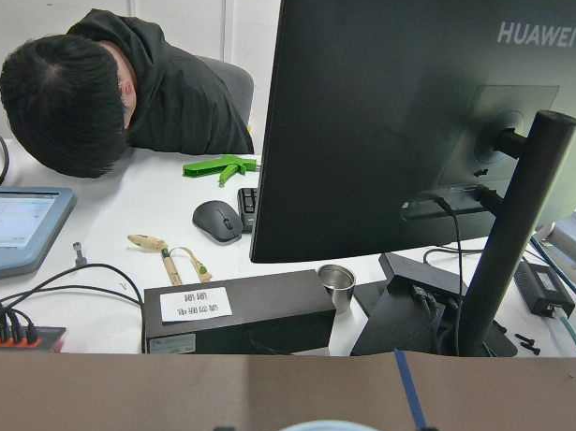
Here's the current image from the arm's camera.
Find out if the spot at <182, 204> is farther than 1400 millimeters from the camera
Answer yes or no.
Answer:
No.
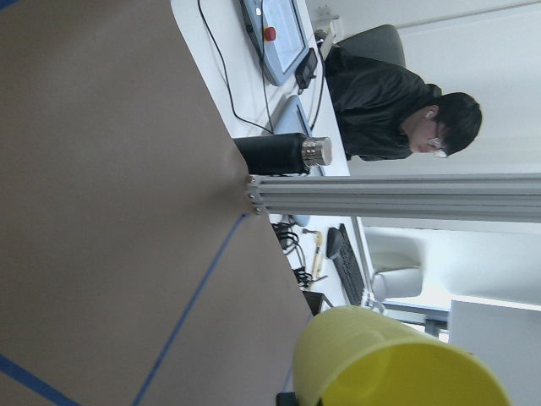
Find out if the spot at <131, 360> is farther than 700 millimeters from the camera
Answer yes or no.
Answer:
No.
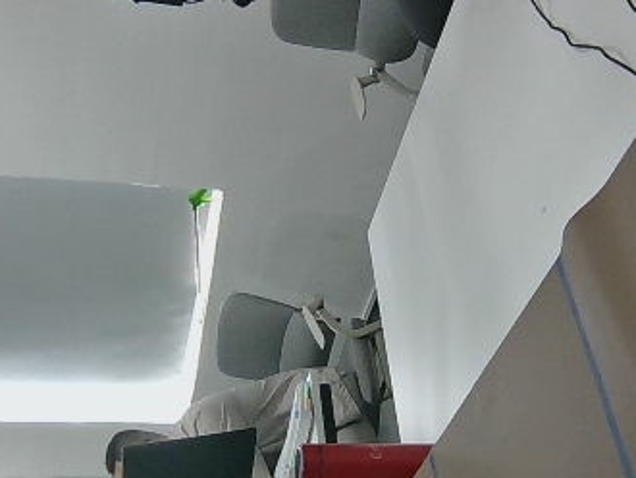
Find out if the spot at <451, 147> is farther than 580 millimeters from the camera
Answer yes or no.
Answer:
Yes.
